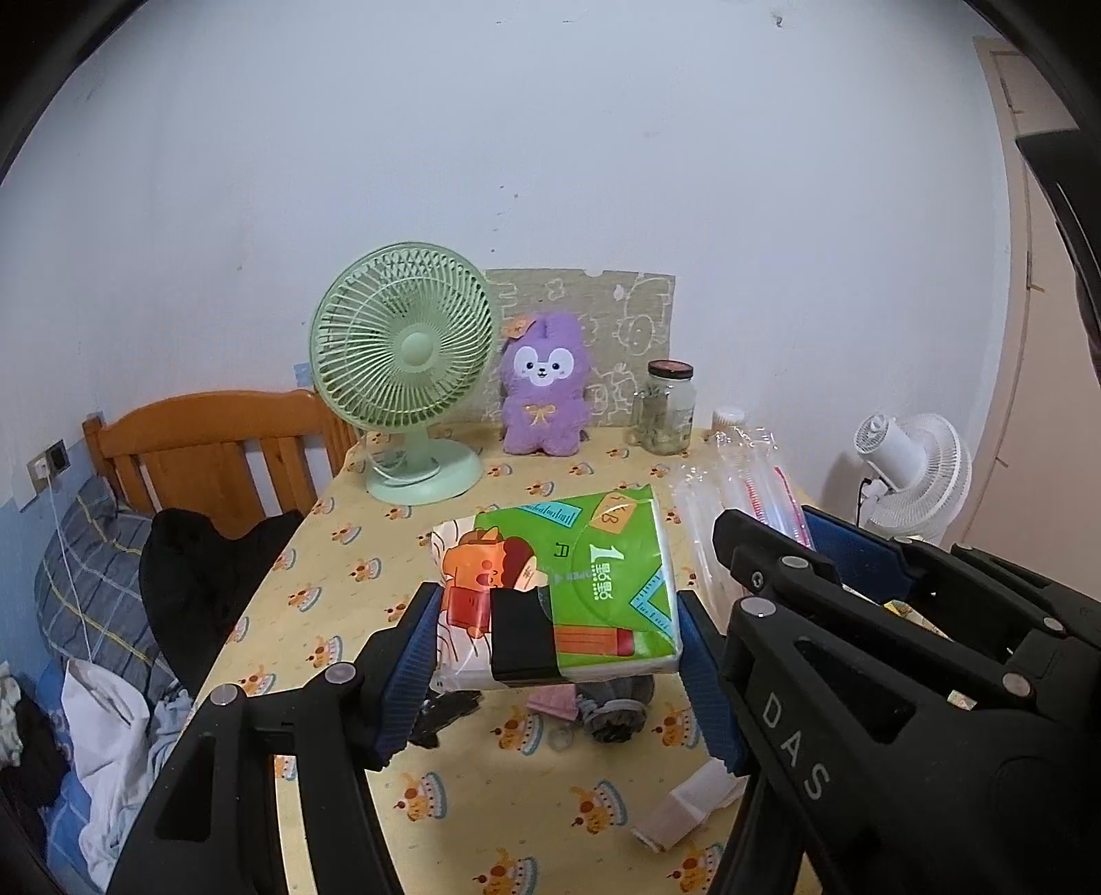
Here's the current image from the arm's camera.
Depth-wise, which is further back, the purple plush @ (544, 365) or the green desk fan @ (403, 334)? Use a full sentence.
Looking at the purple plush @ (544, 365) and the green desk fan @ (403, 334), the one further back is the purple plush.

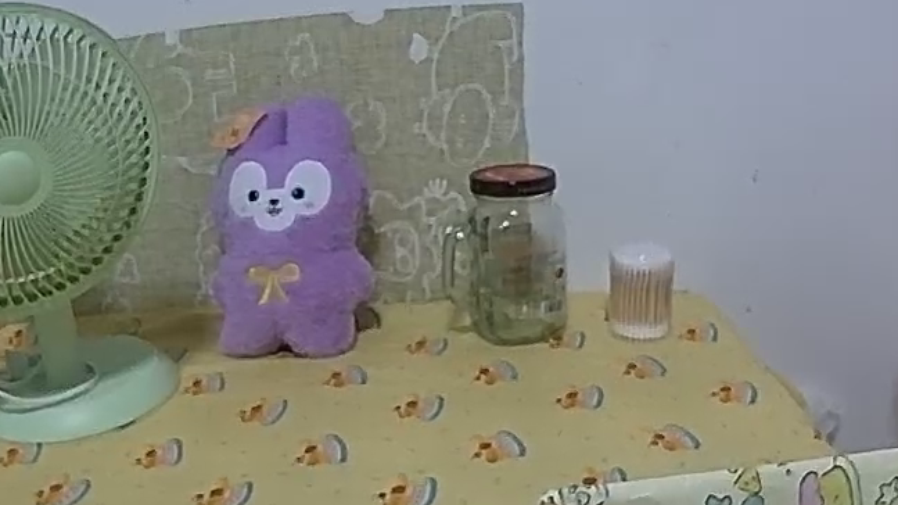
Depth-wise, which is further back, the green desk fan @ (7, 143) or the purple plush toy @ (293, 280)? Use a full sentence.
Looking at the green desk fan @ (7, 143) and the purple plush toy @ (293, 280), the one further back is the purple plush toy.

